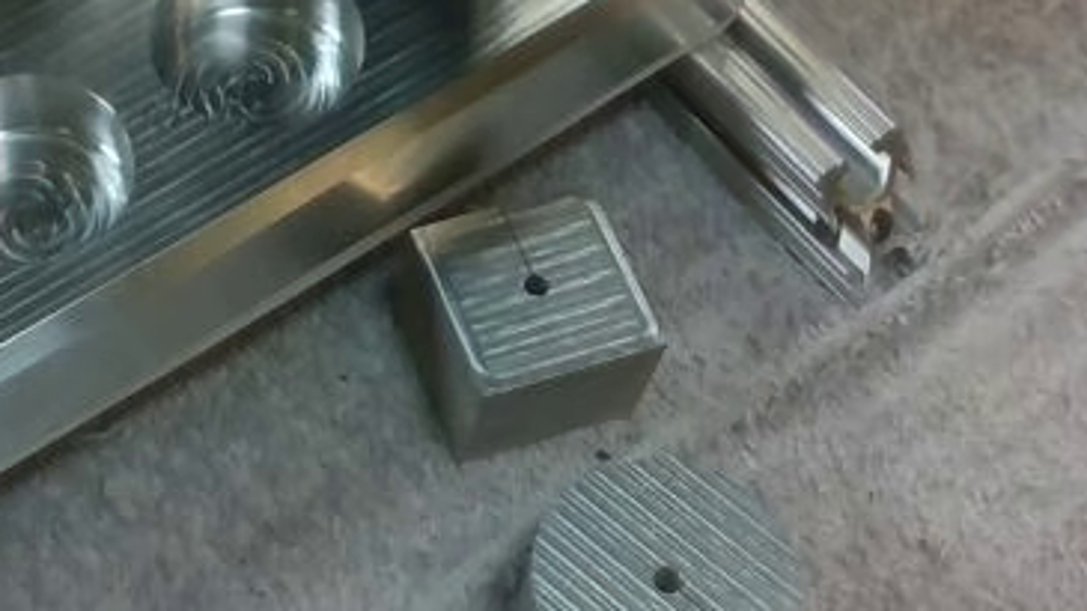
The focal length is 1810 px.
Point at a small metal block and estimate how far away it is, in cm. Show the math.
Pixel: (531, 329)
Edges: (416, 351), (638, 290)
Size in the image = √((638 - 416)² + (351 - 290)²) = 230 px
True size ≈ 4.5 cm
Depth = focal length × true size / size in the image = 1810 × 4.5 / 230 = 35.4 cm
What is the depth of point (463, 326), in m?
0.346
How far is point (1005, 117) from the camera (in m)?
0.411
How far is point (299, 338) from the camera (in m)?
0.378
